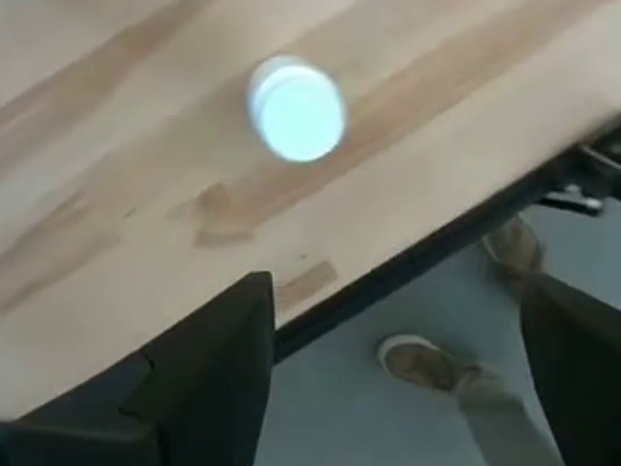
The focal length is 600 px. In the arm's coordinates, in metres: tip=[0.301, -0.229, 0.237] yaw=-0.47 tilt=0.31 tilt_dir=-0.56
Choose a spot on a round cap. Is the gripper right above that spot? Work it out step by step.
Round cap: pixel (297, 104)
Spot straight below the gripper: (251, 101)
Error right in the image ≈ 0.017 m
Error up in the image ≈ 0.000 m
Image right, in the arm's axes = (cos(yaw), sin(yaw)) = (cos(-0.47), sin(-0.47)) = (0.892, -0.453)
Image up, in the arm's axes = (-sin(yaw), cos(yaw)) = (0.453, 0.892)
Move = error right × image right + error up × image up = 0.017 × (0.892, -0.453) + 0.000 × (0.453, 0.892) = (0.015, -0.008) m
New position = tip + move = (0.301, -0.229) + (0.015, -0.008) = (0.316, -0.237) m
Distance to move = √(0.015² + (-0.008)²) = 0.017 m
Lined up (within 0.02 m)? 0.017 < 0.02, so yes
